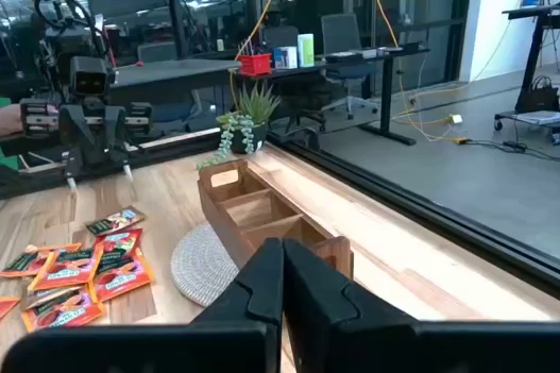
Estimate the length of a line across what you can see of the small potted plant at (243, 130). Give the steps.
Real span ≈ 10.5 cm
Endpoints: (217, 120), (263, 139)
Span in pixels = √((263 − 217)² + (139 − 120)²) = 50 px
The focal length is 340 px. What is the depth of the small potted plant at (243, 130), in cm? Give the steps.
Depth = focal length × real span ÷ span in pixels = 340 × 10.5 ÷ 50 = 71.4 cm
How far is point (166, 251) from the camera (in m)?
0.426
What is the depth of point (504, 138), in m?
2.928
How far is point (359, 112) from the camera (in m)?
4.150
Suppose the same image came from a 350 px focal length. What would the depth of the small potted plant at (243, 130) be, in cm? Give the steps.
Depth = focal length × real span ÷ span in pixels = 350 × 10.5 ÷ 50 = 73.5 cm
